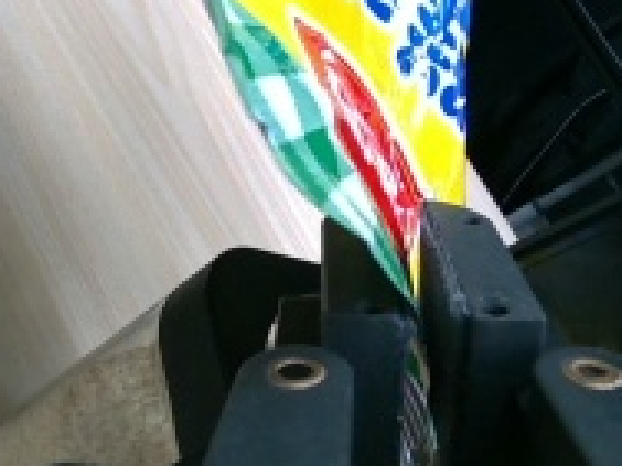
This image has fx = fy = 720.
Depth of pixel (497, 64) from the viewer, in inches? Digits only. 75.1
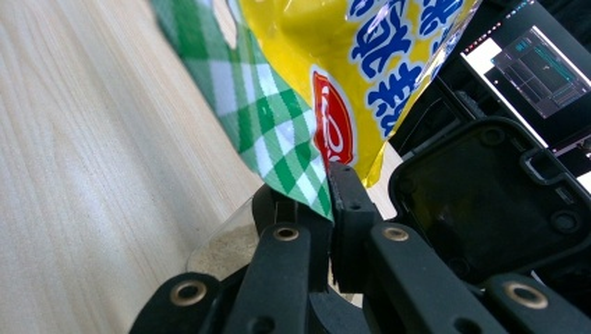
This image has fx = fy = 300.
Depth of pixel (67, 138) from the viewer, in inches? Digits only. 6.4
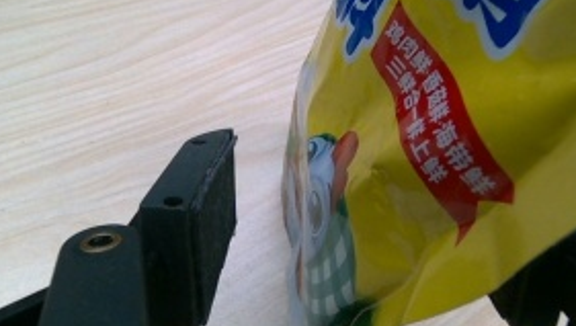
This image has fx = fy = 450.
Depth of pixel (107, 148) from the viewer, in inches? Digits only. 8.4
